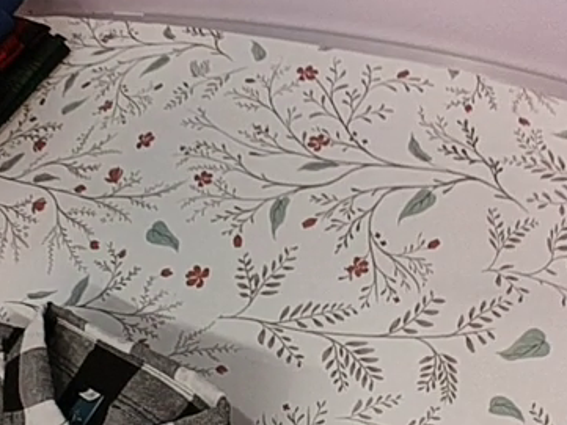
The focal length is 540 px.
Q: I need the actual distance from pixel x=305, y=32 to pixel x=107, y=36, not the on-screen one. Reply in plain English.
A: The vector from pixel x=305, y=32 to pixel x=107, y=36 has a length of 22.0 cm.
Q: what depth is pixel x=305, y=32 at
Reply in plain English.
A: The camera is separated from pixel x=305, y=32 by 46.3 cm.
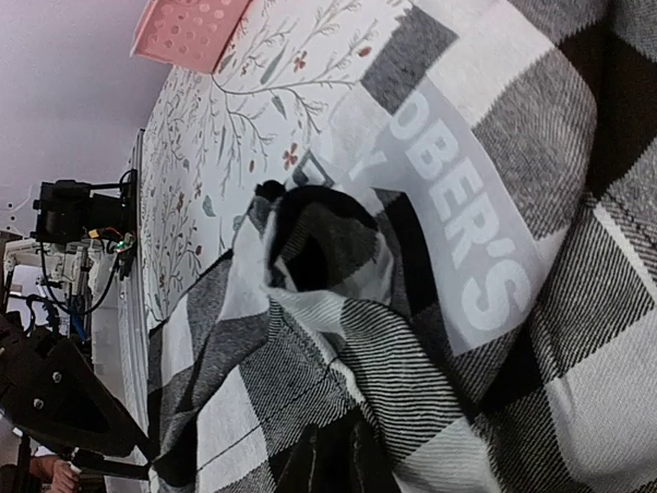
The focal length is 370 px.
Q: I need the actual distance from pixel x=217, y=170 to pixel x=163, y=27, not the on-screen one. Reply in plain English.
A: The vector from pixel x=217, y=170 to pixel x=163, y=27 has a length of 15.5 cm.
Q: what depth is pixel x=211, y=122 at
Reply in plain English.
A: The camera is separated from pixel x=211, y=122 by 29.9 cm.
